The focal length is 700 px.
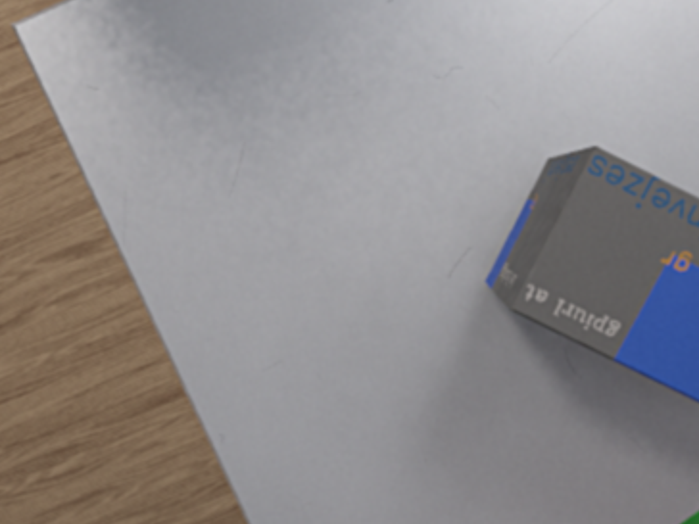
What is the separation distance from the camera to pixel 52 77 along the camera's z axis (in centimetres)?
24.1

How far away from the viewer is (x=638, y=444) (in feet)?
0.773

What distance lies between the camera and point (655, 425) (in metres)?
0.234

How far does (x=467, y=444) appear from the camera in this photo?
241 mm

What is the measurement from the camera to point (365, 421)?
24.3 centimetres

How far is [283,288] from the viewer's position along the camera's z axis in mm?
241

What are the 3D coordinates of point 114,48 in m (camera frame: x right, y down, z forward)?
(-0.076, -0.069, 0.238)

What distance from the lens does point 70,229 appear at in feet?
3.455

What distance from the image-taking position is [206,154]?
239 mm

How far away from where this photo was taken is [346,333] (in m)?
0.241

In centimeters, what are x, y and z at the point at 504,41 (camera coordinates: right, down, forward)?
(5.1, -7.1, 22.7)

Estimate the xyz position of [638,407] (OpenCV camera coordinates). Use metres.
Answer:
(0.101, 0.051, 0.234)
